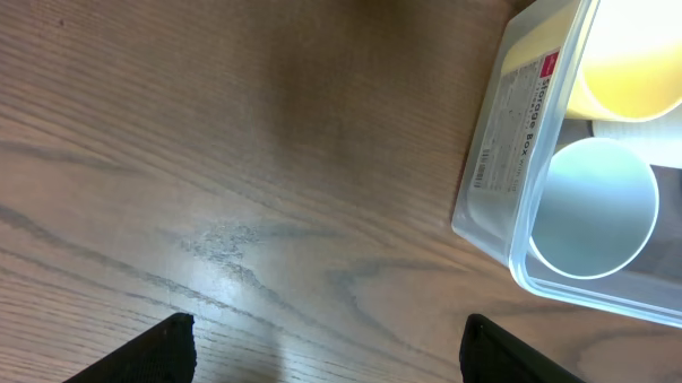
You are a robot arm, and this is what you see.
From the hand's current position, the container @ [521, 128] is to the right.
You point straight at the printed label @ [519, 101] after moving 4.4 in to the right and 1.3 in up.
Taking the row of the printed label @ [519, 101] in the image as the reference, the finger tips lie below it.
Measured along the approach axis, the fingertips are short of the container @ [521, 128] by 4.9 in.
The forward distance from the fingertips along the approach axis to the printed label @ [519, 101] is 5.6 in.
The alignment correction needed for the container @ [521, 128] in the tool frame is 4.2 in to the right and 0.9 in up.
